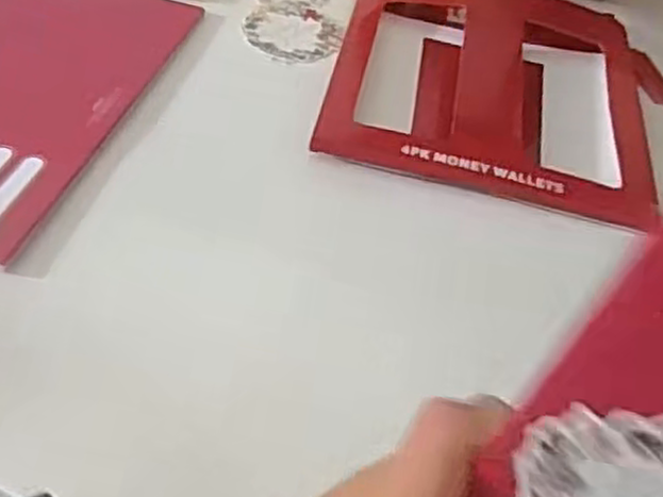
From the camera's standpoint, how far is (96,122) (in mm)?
426

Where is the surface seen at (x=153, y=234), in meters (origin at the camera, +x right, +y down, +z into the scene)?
(-0.094, -0.007, 0.392)

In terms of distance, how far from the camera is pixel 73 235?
378 millimetres

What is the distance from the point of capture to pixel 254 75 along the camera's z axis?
0.483 meters

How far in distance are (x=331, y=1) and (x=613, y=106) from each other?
0.212 meters

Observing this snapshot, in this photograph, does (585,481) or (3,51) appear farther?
(3,51)

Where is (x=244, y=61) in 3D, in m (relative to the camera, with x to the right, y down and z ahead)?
(-0.059, -0.126, 0.493)

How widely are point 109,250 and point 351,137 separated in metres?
0.154

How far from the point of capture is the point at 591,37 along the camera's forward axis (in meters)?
0.551

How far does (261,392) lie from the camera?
0.377m

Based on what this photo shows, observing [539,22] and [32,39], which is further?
[539,22]

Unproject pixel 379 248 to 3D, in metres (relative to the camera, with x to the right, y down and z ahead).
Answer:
(0.024, -0.001, 0.406)

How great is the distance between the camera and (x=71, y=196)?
39.1 cm

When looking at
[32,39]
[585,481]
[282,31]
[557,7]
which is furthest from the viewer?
[557,7]

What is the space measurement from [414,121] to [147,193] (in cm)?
17.5

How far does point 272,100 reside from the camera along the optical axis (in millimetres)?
467

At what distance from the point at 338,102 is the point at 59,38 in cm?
19.8

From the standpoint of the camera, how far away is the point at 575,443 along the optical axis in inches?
7.01

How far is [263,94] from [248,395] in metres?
0.192

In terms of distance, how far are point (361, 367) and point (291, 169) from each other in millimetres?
119

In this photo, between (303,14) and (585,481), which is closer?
(585,481)

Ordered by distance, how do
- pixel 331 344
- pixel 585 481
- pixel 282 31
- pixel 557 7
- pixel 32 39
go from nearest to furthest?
pixel 585 481
pixel 331 344
pixel 32 39
pixel 282 31
pixel 557 7

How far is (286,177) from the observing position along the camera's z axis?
0.428 m
